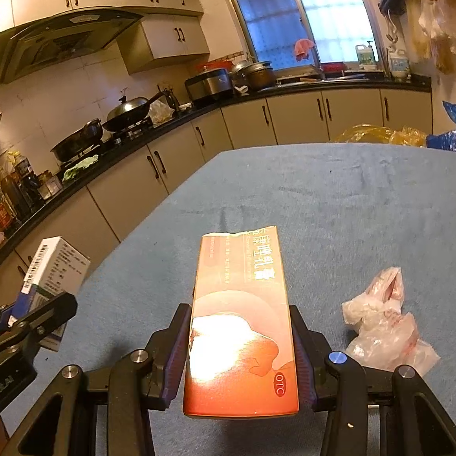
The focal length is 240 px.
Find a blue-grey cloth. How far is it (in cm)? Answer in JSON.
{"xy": [429, 202], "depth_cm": 23.5}
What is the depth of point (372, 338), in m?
0.109
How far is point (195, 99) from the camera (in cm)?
153.8
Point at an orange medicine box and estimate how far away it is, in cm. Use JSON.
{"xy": [241, 372], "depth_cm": 9.1}
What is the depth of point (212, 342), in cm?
10.1
